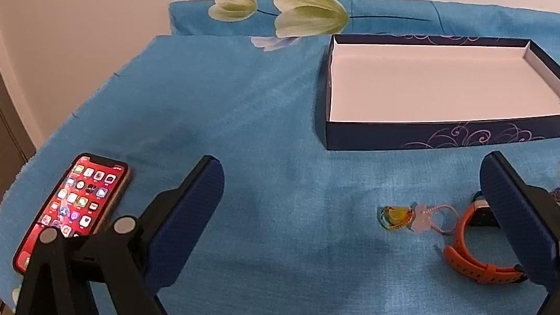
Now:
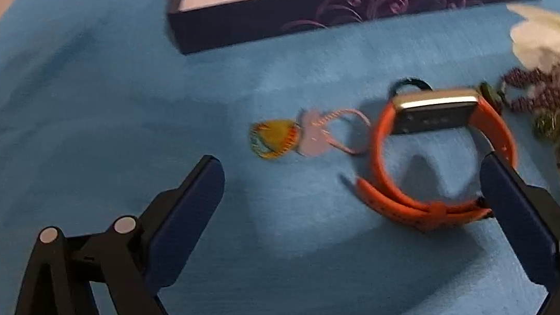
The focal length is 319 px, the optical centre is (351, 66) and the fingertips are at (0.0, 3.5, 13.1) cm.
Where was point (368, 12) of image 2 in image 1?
[463, 141]
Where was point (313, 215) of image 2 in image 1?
[414, 266]
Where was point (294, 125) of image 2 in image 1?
[410, 211]
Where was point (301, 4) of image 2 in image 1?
[421, 132]
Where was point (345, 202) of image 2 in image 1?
[435, 261]
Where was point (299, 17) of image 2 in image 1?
[416, 140]
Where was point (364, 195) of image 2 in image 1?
[448, 257]
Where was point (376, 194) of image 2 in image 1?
[455, 254]
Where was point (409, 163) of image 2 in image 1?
[478, 243]
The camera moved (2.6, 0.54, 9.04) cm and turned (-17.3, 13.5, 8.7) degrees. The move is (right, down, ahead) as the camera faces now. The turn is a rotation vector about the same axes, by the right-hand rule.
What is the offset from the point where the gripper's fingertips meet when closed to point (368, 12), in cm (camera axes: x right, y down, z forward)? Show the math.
Match in image 1: (463, 141)
Lens distortion: too large to triangulate
Estimated depth ≈ 20.2 cm
Right of the camera = (x - centre x) × depth / focal length = (368 - 351) × 20.2 / 319 = 1.1 cm
Down from the camera = (y - centre y) × depth / focal length = (12 - 66) × 20.2 / 319 = -3.4 cm
Offset = (right, down, depth) - fingertips = (1.1, -3.4, 20.2) - (0.0, 3.5, 13.1) = (1.1, -6.9, 7.1) cm
Between the fingers? no
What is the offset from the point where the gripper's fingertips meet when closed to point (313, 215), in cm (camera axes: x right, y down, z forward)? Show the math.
Match in image 1: (414, 266)
Lens distortion: too large to triangulate
Estimated depth ≈ 12.0 cm
Right of the camera ≈ -1.5 cm
Down from the camera ≈ 6.1 cm
Offset = (right, down, depth) - fingertips = (-1.5, 6.1, 12.0) - (0.0, 3.5, 13.1) = (-1.5, 2.6, -1.1) cm
Between the fingers? no
